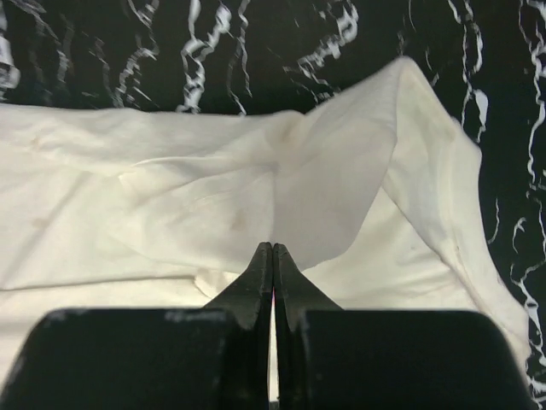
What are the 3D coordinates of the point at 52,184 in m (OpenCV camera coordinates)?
(-0.215, -0.024, 0.317)

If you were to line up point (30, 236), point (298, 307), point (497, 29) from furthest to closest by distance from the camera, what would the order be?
point (30, 236)
point (497, 29)
point (298, 307)

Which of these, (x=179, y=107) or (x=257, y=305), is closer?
(x=257, y=305)

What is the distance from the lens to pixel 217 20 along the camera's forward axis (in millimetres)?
286

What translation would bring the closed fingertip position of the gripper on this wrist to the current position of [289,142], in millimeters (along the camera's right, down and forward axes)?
(13, -75, 131)

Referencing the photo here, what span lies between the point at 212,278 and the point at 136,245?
78mm

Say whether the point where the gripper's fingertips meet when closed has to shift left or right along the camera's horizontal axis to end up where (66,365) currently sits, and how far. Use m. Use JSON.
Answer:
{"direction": "left", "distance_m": 0.018}

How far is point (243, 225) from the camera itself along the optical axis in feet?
0.922

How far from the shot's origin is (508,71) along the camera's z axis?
0.258 meters

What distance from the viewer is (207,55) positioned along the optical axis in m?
0.289

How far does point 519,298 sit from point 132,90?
1.235 feet

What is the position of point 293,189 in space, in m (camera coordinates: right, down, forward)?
(0.014, -0.016, 0.275)

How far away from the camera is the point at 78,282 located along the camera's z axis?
1.055 feet

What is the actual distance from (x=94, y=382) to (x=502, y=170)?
1.014 feet

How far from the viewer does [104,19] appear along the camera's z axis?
300mm

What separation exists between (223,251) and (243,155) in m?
0.084

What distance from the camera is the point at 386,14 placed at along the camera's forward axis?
0.875 feet

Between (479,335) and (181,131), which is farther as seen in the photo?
(181,131)

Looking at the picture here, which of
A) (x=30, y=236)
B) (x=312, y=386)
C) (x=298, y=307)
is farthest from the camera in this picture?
(x=30, y=236)

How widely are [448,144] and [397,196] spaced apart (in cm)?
5.6

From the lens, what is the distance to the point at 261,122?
283 mm

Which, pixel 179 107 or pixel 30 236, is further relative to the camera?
pixel 30 236

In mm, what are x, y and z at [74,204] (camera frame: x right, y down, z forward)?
(-192, -4, 316)

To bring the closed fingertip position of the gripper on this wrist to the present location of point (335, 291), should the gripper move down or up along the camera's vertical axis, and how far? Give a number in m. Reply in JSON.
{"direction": "down", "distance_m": 0.052}

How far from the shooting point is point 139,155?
0.962 ft

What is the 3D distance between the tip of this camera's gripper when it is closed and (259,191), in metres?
0.135

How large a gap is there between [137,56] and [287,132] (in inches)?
6.07
